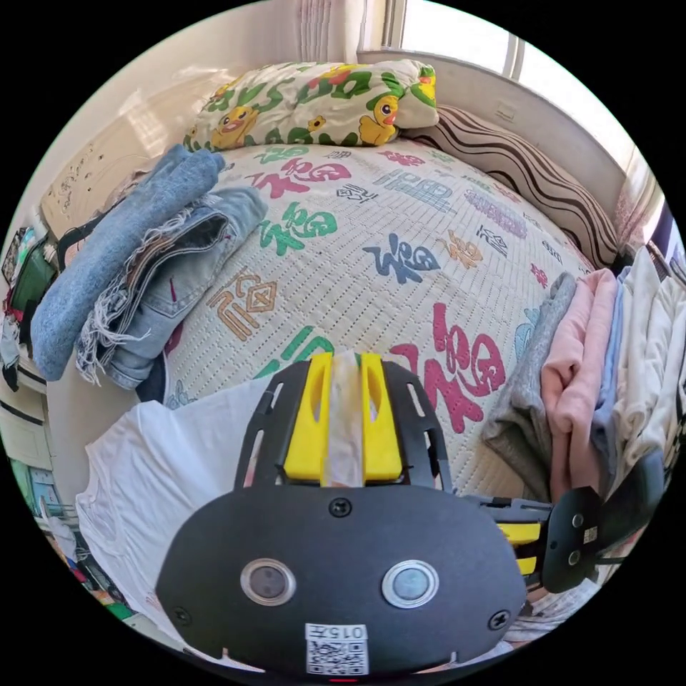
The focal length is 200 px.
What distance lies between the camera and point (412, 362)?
214mm

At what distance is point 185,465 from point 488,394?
36.7 cm

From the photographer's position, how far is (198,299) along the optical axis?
0.23 meters

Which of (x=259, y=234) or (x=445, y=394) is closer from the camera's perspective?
(x=445, y=394)

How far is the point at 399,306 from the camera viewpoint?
0.24 meters

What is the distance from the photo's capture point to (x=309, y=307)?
23.4 centimetres

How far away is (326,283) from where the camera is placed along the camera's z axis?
246 mm

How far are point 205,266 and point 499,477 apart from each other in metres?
0.45

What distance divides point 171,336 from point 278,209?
0.925ft

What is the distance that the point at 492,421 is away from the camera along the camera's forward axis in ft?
0.57

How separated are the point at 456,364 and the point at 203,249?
0.33 metres

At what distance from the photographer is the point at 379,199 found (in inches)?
12.81

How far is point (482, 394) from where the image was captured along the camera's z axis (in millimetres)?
202

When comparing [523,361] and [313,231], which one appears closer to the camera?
[523,361]

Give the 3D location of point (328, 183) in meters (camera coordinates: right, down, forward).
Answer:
(-0.038, -0.360, 0.348)

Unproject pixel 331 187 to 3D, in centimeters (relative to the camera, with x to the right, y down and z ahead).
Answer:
(-2.9, -33.7, 34.0)

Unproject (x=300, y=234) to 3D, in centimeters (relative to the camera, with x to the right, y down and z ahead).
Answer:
(-7.0, -17.6, 27.7)

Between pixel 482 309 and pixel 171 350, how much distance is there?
0.44 metres

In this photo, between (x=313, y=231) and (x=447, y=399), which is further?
(x=313, y=231)

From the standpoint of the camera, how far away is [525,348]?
8.93 inches

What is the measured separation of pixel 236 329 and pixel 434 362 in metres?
0.24
